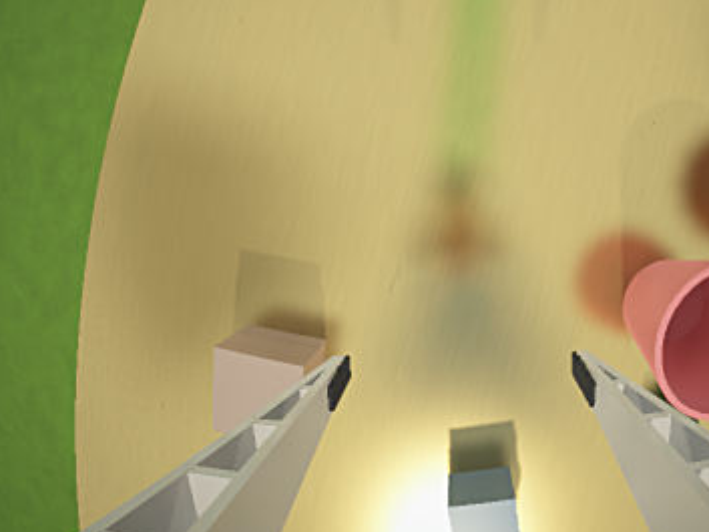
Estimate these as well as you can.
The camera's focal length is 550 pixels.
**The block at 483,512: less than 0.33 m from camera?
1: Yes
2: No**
1: Yes

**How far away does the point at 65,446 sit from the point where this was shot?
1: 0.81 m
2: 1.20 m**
2: 1.20 m

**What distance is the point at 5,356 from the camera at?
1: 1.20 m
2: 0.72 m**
1: 1.20 m

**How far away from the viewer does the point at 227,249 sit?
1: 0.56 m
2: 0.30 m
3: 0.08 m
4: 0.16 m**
2: 0.30 m

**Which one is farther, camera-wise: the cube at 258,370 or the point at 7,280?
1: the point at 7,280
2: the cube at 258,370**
1: the point at 7,280

